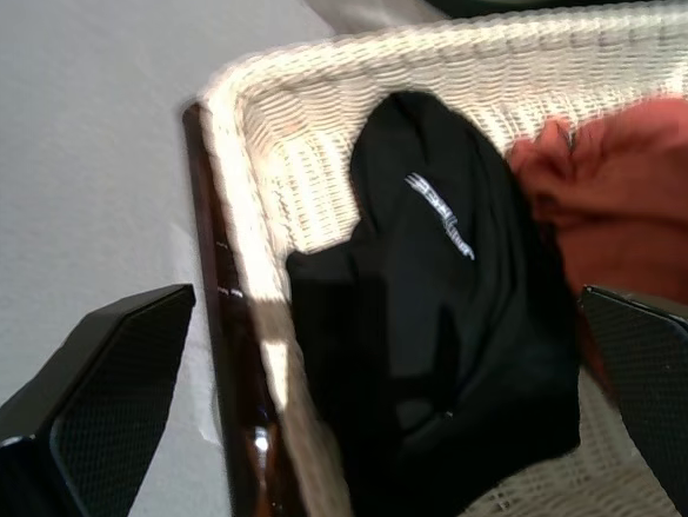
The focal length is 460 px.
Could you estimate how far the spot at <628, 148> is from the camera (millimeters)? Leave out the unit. 294
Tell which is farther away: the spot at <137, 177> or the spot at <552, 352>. spot at <137, 177>
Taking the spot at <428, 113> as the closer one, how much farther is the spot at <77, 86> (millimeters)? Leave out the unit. 434
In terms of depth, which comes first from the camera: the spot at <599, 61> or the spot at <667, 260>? spot at <667, 260>
